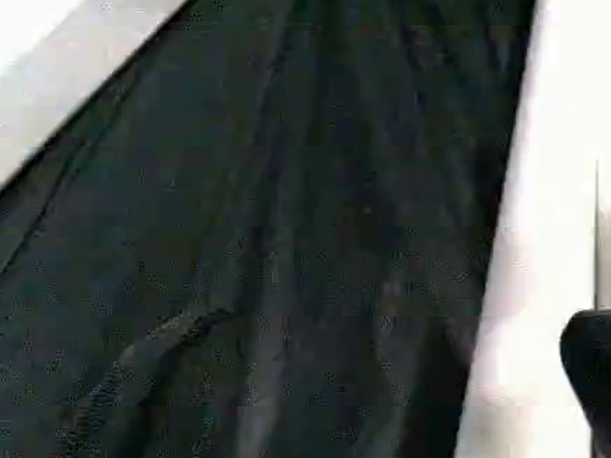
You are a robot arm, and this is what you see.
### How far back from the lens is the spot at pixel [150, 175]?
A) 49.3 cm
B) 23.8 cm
B)

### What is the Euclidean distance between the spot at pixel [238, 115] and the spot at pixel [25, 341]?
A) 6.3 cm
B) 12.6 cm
B)

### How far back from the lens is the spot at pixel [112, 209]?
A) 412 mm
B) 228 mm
B)

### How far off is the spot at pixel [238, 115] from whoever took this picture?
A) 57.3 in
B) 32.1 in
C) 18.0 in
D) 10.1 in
D)

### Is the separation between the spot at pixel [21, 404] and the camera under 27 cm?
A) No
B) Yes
B)

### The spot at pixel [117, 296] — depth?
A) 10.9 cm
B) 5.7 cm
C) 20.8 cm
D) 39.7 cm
C)

